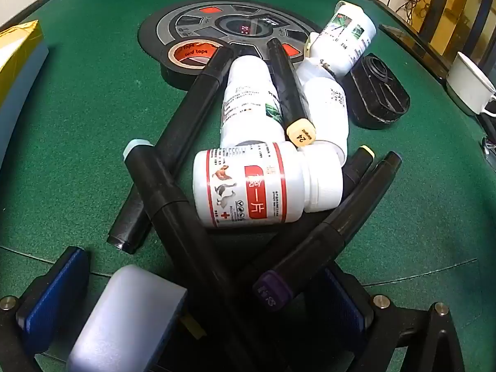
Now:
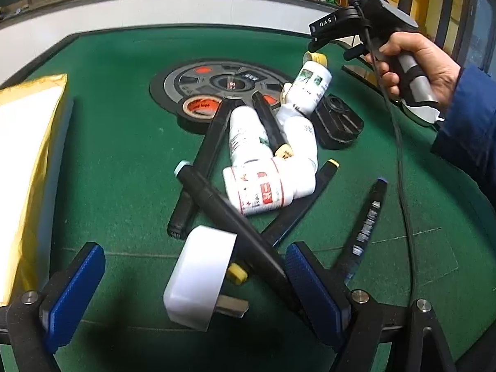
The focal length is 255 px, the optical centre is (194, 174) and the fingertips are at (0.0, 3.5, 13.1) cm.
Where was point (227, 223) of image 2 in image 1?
[180, 255]
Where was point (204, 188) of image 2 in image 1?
[157, 191]
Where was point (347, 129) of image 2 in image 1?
[390, 105]
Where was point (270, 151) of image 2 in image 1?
[279, 127]
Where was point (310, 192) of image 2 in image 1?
[334, 203]
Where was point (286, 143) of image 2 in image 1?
[306, 115]
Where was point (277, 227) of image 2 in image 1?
[267, 260]
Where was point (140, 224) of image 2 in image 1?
[81, 223]
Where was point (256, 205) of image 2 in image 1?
[238, 219]
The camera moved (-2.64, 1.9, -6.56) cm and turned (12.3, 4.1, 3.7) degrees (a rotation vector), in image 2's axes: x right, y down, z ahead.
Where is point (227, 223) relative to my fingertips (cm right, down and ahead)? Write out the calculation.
Same point in image 1: (180, 255)
Lens distortion: small
With the camera's turn undone = (180, 255) rotated by (-12.3, -4.1, -3.7) degrees = (167, 323)
Disparity in y = 323 - 223 = 100 px
Pixels from centre = 323 - 174 = 149 px
Depth = (focal length × move down - pixels from centre × move ahead) / disparity = (255 × 1.9 - 149 × (-6.56)) / 100 = (484.5 - (-977.44)) / 100 = 1461.94 / 100 = 14.6 cm
Right of the camera = (x - centre x) × depth / focal length = (227 - 194) × 14.6 / 255 = 1.9 cm
Down from the camera = (y - centre y) × depth / focal length = (223 - 174) × 14.6 / 255 = 2.8 cm
Offset = (right, down, depth) - fingertips = (1.9, 2.8, 14.6) - (0.0, 3.5, 13.1) = (1.9, -0.7, 1.5) cm
Between the fingers? no
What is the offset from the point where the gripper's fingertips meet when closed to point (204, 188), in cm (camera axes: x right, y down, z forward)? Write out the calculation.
Same point in image 1: (157, 191)
Lens distortion: small
With the camera's turn undone = (157, 191) rotated by (-12.3, -4.1, -3.7) degrees = (139, 251)
Disparity in x = 139 - 204 = -65 px
Pixels from centre = 139 - 194 = -55 px
Depth = (focal length × move right - pixels from centre × move ahead) / disparity = (255 × (-2.64) - (-55) × (-6.56)) / (-65) = (-673.2 - 360.8) / (-65) = -1034 / (-65) = 15.9 cm
Right of the camera = (x - centre x) × depth / focal length = (204 - 194) × 15.9 / 255 = 0.6 cm
Down from the camera = (y - centre y) × depth / focal length = (188 - 174) × 15.9 / 255 = 0.9 cm
Offset = (right, down, depth) - fingertips = (0.6, 0.9, 15.9) - (0.0, 3.5, 13.1) = (0.6, -2.6, 2.8) cm
Between the fingers? no
